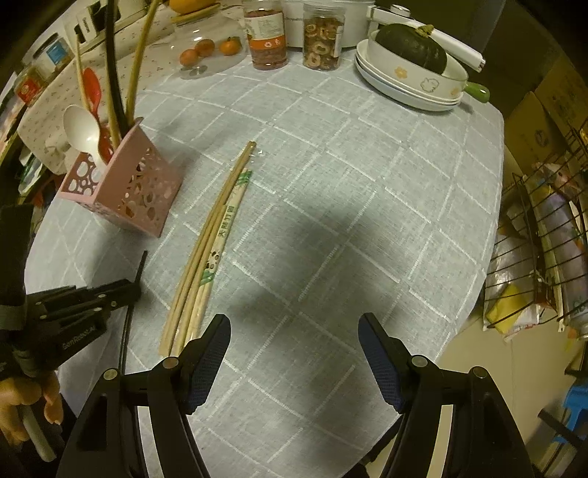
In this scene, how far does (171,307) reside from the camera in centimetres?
18.2

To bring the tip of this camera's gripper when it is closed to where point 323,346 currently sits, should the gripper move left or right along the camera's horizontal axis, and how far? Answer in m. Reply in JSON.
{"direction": "right", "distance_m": 0.022}

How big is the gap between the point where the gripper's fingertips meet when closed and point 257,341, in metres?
0.067

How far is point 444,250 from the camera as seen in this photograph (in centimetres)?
19.0

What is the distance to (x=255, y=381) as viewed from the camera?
0.557 ft

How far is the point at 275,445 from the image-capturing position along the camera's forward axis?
15.3 cm

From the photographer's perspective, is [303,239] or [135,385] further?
[303,239]

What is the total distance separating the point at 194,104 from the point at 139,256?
22.4 cm

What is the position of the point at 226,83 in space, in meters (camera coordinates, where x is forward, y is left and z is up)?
(0.254, 0.104, 0.264)

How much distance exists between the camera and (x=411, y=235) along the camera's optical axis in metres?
0.195

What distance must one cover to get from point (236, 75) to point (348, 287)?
0.344m

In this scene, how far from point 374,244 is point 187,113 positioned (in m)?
0.294

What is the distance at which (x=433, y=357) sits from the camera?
0.549ft

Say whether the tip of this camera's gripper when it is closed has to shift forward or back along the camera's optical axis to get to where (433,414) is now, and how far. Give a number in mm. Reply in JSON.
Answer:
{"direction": "back", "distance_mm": 83}

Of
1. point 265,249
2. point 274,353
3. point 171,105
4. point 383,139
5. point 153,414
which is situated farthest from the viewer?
point 171,105

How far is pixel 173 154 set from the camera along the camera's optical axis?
224 mm

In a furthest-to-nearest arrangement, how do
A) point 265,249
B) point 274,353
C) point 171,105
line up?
point 171,105 > point 265,249 > point 274,353

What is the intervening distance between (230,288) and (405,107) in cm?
31.7

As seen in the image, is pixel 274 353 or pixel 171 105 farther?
pixel 171 105

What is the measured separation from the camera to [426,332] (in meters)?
0.174

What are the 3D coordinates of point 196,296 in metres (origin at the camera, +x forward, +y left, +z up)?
(0.181, 0.086, -0.033)

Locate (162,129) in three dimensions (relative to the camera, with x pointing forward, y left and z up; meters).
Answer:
(0.237, 0.184, 0.178)

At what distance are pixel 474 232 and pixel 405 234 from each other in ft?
0.311

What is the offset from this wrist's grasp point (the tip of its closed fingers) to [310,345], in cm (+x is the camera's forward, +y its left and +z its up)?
(4.7, -1.1, -3.5)

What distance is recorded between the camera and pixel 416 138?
22.1 centimetres

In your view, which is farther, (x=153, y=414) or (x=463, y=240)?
(x=463, y=240)

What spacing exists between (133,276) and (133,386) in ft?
0.567
